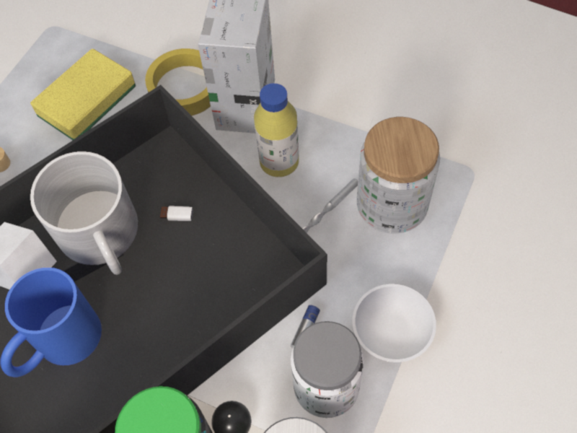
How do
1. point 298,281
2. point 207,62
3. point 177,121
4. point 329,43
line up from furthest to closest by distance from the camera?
1. point 329,43
2. point 177,121
3. point 207,62
4. point 298,281

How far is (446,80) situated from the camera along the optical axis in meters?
0.954

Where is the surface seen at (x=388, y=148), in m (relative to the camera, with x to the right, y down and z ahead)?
(0.104, -0.071, 0.755)

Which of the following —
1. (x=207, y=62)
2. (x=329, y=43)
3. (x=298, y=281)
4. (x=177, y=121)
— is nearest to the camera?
(x=298, y=281)

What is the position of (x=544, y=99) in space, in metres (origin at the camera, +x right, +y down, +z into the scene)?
(0.328, -0.150, 0.932)

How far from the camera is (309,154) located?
902mm

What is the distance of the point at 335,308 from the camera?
2.619 feet

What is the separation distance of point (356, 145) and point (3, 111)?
463 millimetres

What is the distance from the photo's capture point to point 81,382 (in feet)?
2.509

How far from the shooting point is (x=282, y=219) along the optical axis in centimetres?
78.3

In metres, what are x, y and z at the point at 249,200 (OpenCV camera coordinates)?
(-0.045, -0.019, 0.841)

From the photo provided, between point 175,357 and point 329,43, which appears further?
point 329,43

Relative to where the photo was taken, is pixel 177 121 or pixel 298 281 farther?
pixel 177 121

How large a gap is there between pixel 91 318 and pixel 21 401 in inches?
4.42

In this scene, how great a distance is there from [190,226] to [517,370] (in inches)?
15.54

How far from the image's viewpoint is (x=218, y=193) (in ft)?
2.869

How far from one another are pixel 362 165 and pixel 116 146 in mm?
310

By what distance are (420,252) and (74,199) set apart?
1.305 ft

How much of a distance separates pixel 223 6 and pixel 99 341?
1.295 ft

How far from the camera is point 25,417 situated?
29.47 inches

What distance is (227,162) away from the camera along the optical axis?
82.1cm

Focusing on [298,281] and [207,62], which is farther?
[207,62]

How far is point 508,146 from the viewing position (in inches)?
35.38
